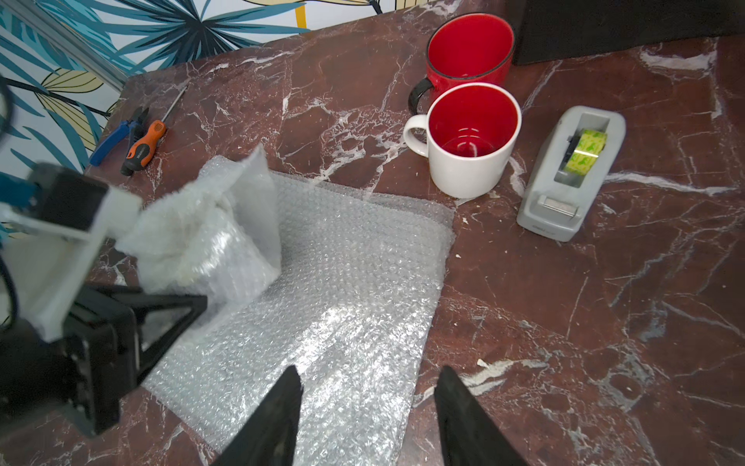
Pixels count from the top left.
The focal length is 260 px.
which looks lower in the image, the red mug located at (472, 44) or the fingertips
The fingertips.
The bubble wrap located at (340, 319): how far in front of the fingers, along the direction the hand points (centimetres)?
16.5 centimetres.
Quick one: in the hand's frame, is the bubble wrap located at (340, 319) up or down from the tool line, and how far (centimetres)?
13.3 centimetres down.
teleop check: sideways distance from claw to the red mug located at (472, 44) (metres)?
0.122 metres to the right.
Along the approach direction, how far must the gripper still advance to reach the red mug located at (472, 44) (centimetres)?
30.5 centimetres.
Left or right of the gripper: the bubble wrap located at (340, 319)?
Left.
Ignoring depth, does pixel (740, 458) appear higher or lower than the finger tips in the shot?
Lower.
